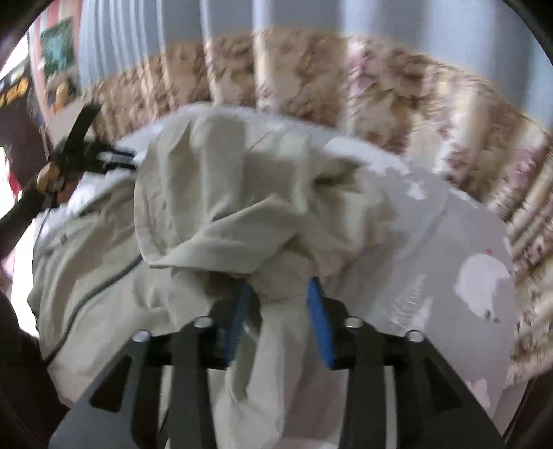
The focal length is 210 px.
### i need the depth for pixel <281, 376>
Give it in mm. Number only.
124

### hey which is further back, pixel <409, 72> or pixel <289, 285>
pixel <409, 72>

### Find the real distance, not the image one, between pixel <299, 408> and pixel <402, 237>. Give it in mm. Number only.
235

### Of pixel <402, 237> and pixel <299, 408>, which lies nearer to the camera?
pixel <299, 408>

